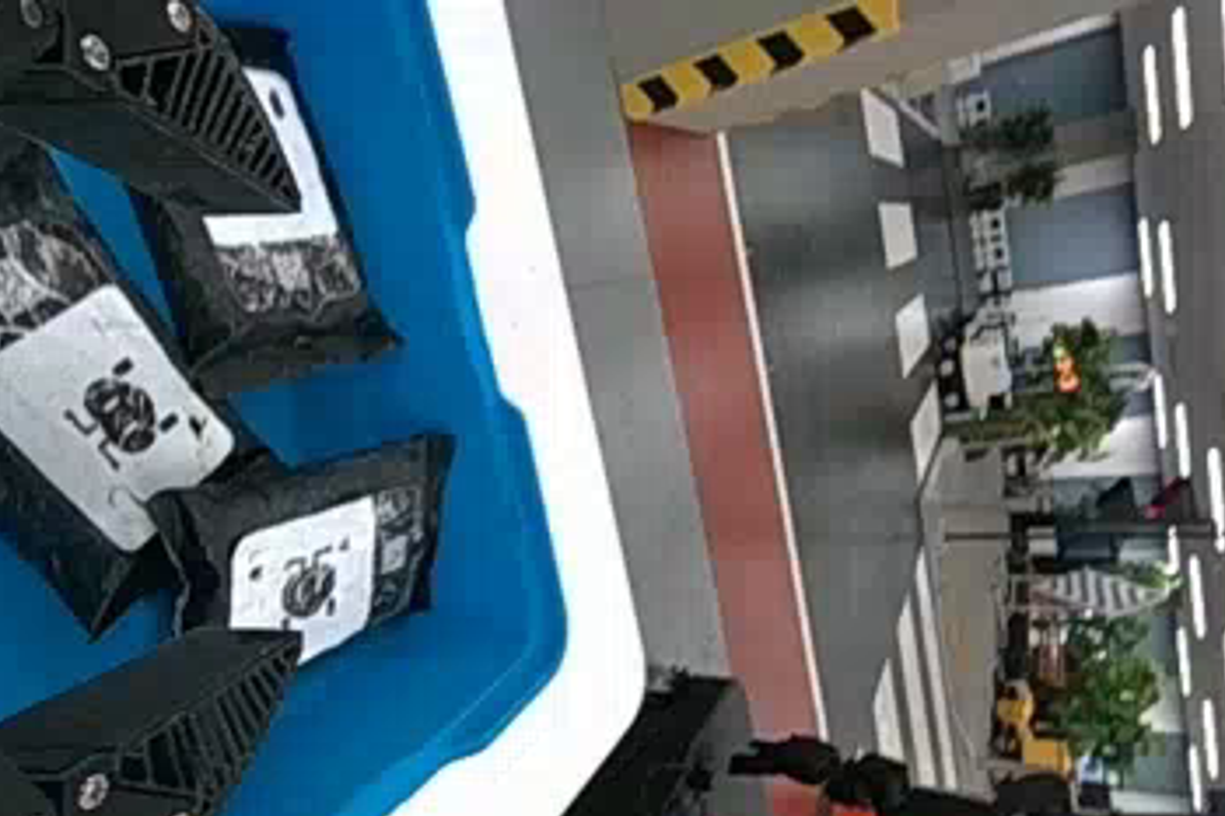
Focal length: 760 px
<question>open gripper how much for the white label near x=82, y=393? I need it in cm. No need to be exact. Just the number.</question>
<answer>6</answer>
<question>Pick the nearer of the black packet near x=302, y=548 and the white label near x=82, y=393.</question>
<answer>white label</answer>
